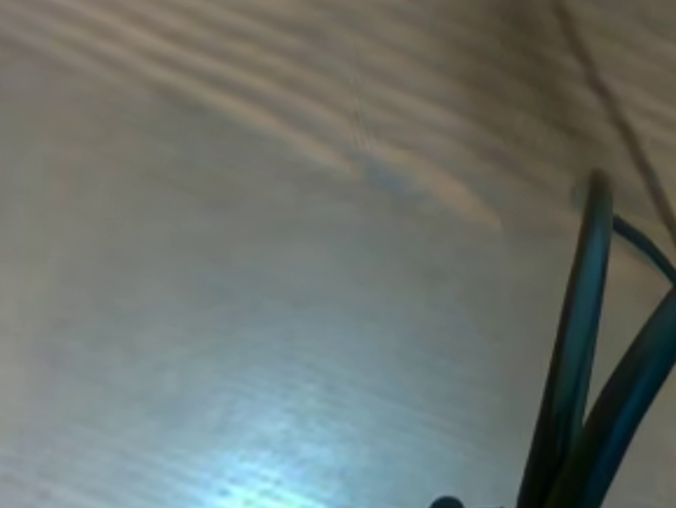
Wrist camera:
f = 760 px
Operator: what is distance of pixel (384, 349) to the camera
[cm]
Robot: 29.0 centimeters.
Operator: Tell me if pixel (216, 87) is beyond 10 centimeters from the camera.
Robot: Yep.
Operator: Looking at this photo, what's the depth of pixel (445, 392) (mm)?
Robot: 287 millimeters.
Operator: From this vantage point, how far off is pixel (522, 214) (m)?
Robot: 0.284 meters.
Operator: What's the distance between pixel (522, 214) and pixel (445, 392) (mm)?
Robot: 74 millimeters.
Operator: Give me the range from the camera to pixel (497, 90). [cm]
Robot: 28.4 centimeters.
